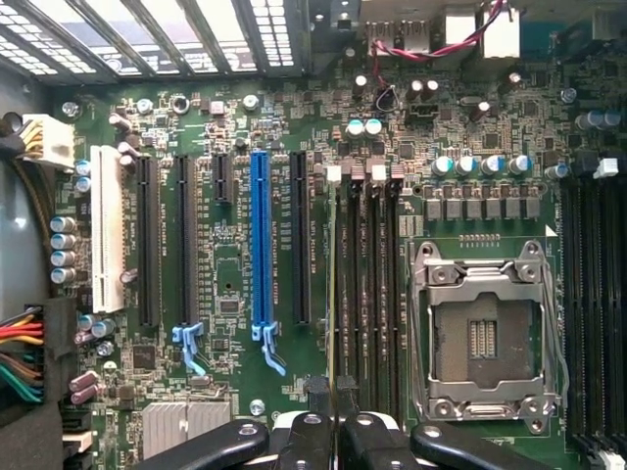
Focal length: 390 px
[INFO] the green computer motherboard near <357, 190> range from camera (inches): 8.0
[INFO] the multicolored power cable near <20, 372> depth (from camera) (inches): 7.0
